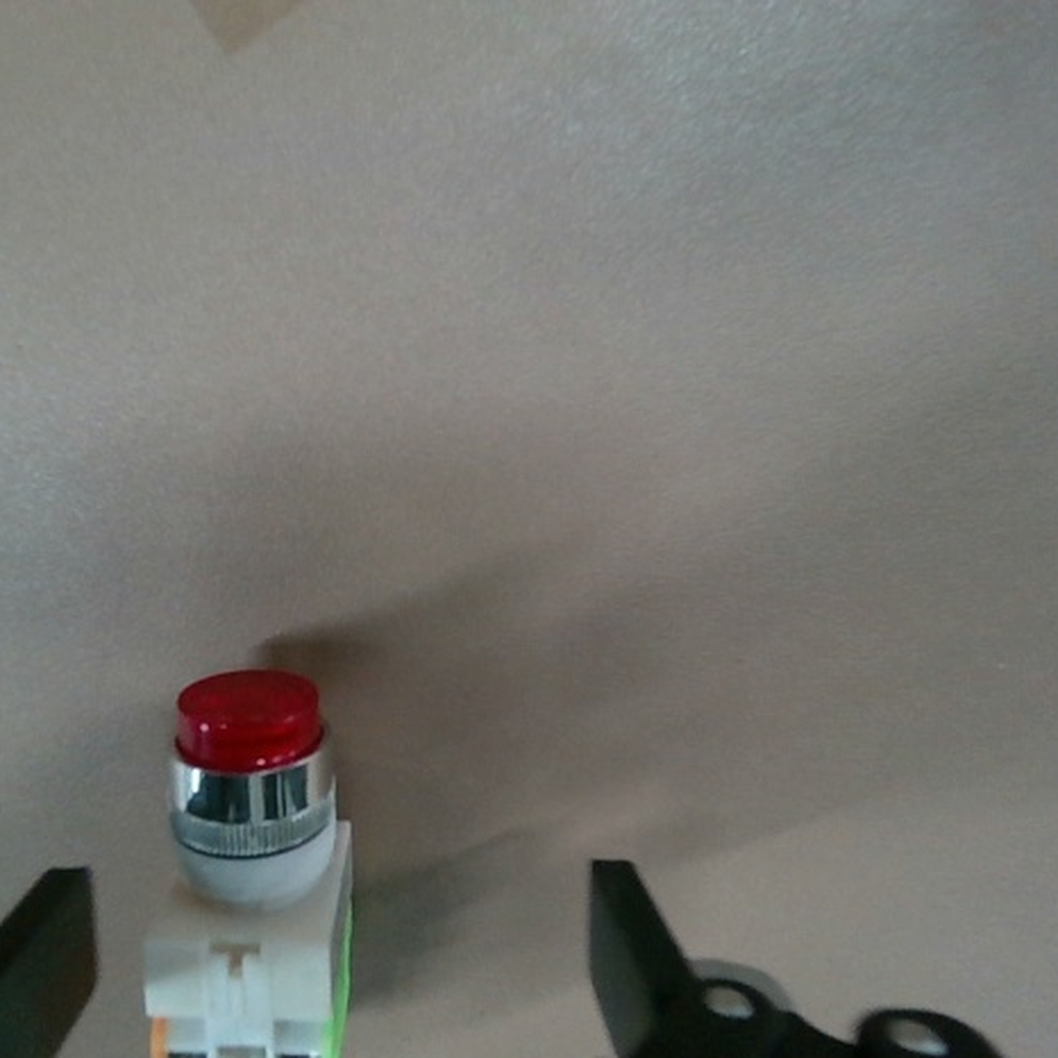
the red button physical width - 0.02 metres
lens-to-red button distance - 0.14 metres
